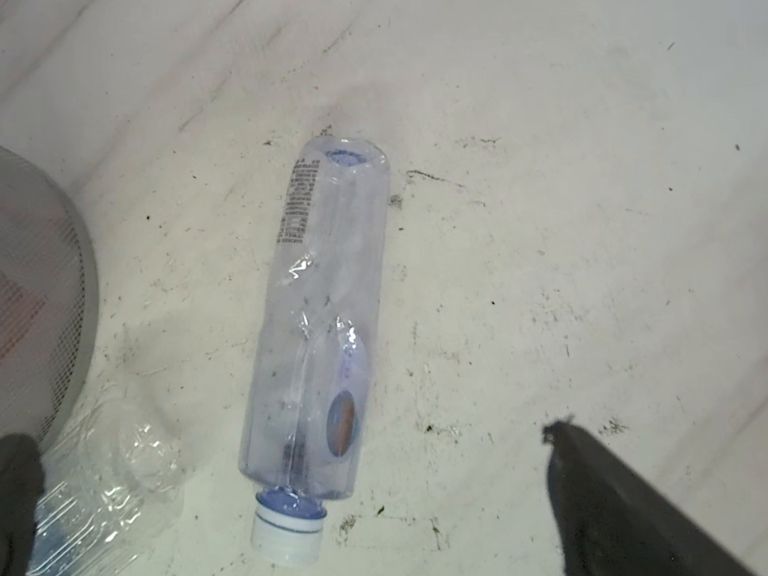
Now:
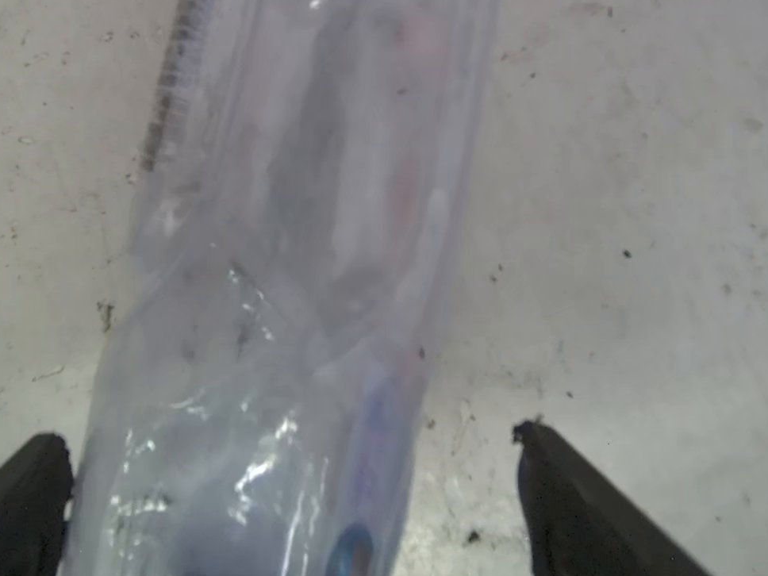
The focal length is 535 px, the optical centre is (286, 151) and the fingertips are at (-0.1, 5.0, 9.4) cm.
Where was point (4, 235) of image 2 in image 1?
[225, 278]
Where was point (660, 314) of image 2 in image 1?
[507, 329]
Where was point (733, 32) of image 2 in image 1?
[532, 216]
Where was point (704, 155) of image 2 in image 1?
[523, 264]
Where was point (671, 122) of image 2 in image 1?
[509, 250]
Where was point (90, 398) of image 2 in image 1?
[257, 355]
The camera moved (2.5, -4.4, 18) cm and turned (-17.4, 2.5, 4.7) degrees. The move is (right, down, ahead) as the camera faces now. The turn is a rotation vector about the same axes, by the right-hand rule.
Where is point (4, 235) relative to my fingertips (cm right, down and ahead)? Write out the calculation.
In image 1: (225, 278)
Lens distortion: small
With the camera's turn undone = (225, 278) rotated by (17.4, -2.5, -4.7) degrees = (207, 119)
Disparity in x = 207 − 4 = 203 px
Pixels from centre = 207 − 286 = -79 px
Depth = (focal length × move right − pixels from centre × move ahead) / disparity = (535 × 2.5 − (-79) × 18) / 203 = (1337.5 − (-1422)) / 203 = 2759.5 / 203 = 13.6 cm
Right of the camera = (x − centre x) × depth / focal length = (4 − 286) × 13.6 / 535 = -7.2 cm
Down from the camera = (y − centre y) × depth / focal length = (235 − 151) × 13.6 / 535 = 2.1 cm
From the fingertips = (right, down, depth) − fingertips = (-7.2, 2.1, 13.6) − (-0.1, 5.0, 9.4) = (-7.1, -2.9, 4.2) cm
Between the fingers? no
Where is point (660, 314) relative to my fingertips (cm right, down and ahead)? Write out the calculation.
In image 1: (507, 329)
Lens distortion: small
With the camera's turn undone = (507, 329) rotated by (17.4, -2.5, -4.7) degrees = (477, 143)
Disparity in x = 477 − 660 = -183 px
Pixels from centre = 477 − 286 = 191 px
Depth = (focal length × move right − pixels from centre × move ahead) / disparity = (535 × 2.5 − 191 × 18) / (-183) = (1337.5 − 3438) / (-183) = -2100.5 / (-183) = 11.5 cm
Right of the camera ≈ 8.1 cm
Down from the camera ≈ 3.3 cm
From the fingertips = (right, down, depth) − fingertips = (8.1, 3.3, 11.5) − (-0.1, 5.0, 9.4) = (8.2, -1.7, 2.1) cm
Between the fingers? no
